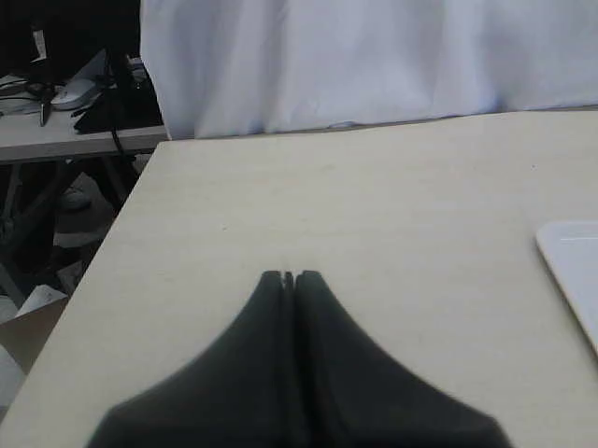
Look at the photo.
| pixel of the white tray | 572,257 |
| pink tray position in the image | No pink tray visible |
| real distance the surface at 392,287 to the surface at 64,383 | 25.5 centimeters |
